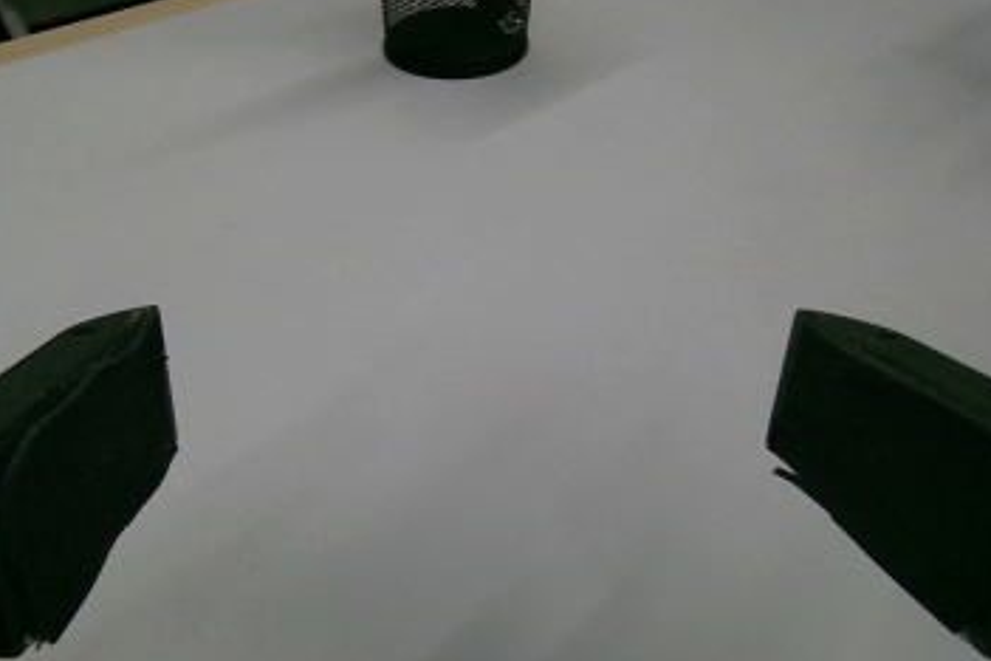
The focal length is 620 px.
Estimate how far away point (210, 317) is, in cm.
21.4
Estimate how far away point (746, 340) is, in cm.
20.1
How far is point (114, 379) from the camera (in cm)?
7.5
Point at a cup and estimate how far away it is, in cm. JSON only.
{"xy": [453, 32], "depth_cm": 31.4}
